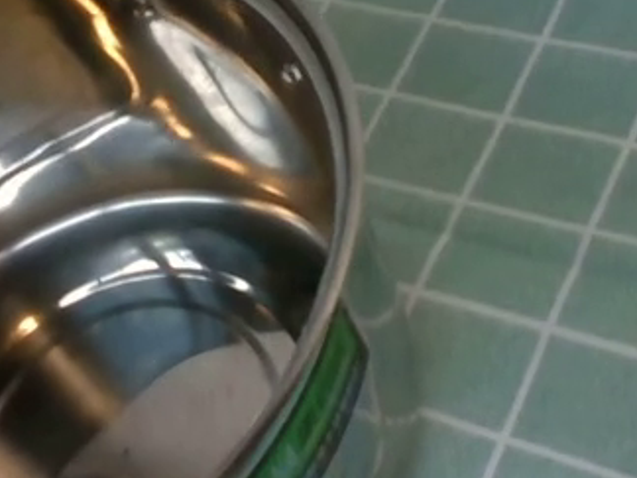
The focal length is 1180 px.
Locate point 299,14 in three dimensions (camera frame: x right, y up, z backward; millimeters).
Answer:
(-5, 61, -322)

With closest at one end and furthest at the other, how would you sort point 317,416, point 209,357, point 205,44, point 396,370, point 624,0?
point 317,416 < point 396,370 < point 205,44 < point 209,357 < point 624,0

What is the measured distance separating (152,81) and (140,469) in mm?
133

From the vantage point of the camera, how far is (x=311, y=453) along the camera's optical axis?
0.910 feet

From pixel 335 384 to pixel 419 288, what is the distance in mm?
146

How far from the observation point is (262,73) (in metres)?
0.371

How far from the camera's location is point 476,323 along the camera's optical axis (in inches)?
16.04

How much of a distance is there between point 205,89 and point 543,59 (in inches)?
5.72

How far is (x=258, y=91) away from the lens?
0.382 m

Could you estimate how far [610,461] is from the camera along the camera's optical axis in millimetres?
366

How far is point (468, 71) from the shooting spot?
0.475 meters

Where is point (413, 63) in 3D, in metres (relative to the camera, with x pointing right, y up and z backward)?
(0.039, 0.072, -0.486)

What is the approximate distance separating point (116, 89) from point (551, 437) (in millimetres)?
191

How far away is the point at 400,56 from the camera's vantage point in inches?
19.32

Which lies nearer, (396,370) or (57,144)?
(396,370)

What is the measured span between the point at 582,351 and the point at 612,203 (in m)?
0.061

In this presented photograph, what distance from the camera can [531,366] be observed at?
392 mm

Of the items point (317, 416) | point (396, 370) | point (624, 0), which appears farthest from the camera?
point (624, 0)

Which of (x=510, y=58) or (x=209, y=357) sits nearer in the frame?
(x=209, y=357)

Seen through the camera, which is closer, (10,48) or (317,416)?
(317,416)

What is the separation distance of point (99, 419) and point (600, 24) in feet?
0.810

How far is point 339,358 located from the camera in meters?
0.280

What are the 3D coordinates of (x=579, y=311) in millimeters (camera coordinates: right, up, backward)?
(89, -25, -399)
